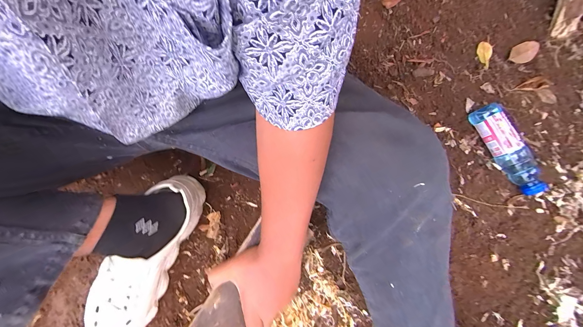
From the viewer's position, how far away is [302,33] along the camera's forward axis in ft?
0.593

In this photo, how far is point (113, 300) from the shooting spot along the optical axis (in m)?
0.407

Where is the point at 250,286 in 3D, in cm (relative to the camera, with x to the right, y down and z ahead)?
(-5.6, 17.0, 36.1)

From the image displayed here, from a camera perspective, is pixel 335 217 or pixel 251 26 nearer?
pixel 251 26

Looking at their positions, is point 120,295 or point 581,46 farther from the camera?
point 581,46

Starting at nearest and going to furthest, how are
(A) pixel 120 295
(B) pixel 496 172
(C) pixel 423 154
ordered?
1. (C) pixel 423 154
2. (A) pixel 120 295
3. (B) pixel 496 172

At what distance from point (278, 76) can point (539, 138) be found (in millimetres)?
888

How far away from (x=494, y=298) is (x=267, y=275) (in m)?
0.579

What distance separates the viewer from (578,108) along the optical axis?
2.764 feet

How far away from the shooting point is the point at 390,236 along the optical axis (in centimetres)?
33.5

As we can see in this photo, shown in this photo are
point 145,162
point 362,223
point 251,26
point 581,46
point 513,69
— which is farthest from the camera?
point 581,46

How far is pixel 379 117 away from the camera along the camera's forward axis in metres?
0.307

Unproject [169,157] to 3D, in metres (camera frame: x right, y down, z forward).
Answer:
(-0.252, -0.012, 0.541)

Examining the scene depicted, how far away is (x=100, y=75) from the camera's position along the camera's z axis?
0.660 feet

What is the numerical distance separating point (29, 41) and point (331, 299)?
543 millimetres

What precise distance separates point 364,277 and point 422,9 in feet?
2.306

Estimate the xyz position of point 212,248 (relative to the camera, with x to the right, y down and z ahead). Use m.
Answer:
(-0.150, 0.162, 0.498)

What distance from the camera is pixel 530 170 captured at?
61.7cm

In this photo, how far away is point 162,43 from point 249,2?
85mm

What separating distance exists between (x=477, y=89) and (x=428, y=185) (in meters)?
0.580

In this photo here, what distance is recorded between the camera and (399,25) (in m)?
0.683

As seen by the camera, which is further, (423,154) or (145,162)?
(145,162)

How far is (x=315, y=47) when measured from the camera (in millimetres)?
186
